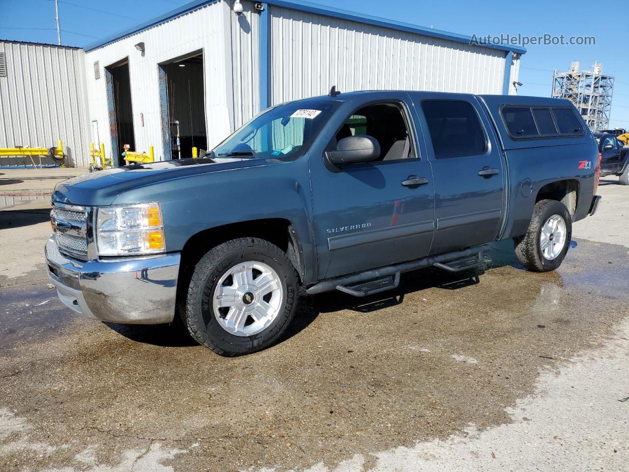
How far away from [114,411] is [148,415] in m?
0.21

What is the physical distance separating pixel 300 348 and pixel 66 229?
72.5 inches

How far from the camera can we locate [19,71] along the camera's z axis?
2188cm

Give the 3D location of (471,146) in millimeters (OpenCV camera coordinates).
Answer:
(1448, -825, 4680)

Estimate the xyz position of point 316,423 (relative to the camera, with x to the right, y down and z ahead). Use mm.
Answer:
(12, 1005, 2719)

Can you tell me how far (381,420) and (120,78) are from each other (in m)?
25.3

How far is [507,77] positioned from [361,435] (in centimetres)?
1739

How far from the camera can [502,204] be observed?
4.84 metres

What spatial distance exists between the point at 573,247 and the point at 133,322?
20.0 ft

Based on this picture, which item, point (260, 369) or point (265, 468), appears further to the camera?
point (260, 369)

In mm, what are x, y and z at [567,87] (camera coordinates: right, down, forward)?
(37397, -21945, 74688)

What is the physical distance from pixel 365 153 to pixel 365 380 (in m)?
1.59

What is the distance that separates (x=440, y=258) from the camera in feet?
14.9

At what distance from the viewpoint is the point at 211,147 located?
11.5 metres

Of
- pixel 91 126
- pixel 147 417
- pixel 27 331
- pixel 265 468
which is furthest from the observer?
pixel 91 126

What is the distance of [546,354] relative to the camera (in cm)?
355

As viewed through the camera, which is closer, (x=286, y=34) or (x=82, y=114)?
(x=286, y=34)

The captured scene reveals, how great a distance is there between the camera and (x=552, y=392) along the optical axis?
3.01 metres

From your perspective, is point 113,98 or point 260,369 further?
point 113,98

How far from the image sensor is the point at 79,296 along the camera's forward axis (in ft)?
10.6

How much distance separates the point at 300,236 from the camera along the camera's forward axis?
3617 mm

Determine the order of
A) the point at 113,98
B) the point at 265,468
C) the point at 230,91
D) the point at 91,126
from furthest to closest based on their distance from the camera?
1. the point at 91,126
2. the point at 113,98
3. the point at 230,91
4. the point at 265,468

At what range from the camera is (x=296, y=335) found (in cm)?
399
